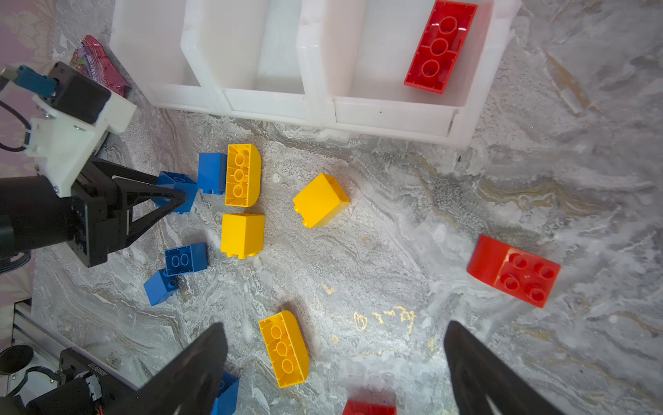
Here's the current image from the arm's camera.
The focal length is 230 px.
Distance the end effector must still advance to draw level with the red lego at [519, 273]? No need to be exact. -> 7 centimeters.
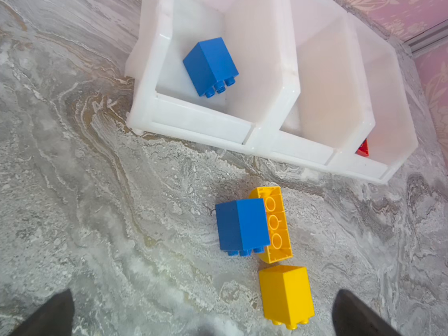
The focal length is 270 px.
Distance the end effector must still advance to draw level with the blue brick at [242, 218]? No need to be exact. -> 11 centimeters.
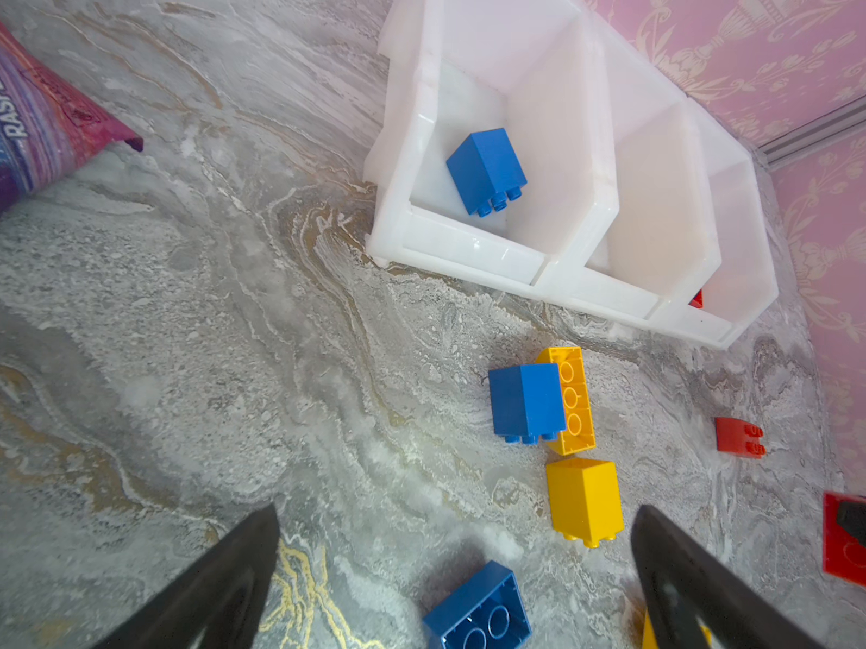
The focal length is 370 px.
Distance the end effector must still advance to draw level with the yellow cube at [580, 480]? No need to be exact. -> 10 centimeters.
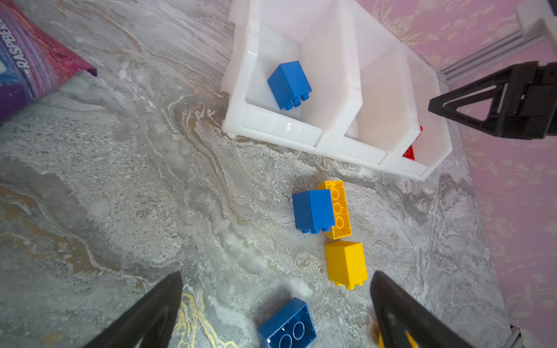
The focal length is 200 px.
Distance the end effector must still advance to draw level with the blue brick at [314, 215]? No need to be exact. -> 10 centimeters.
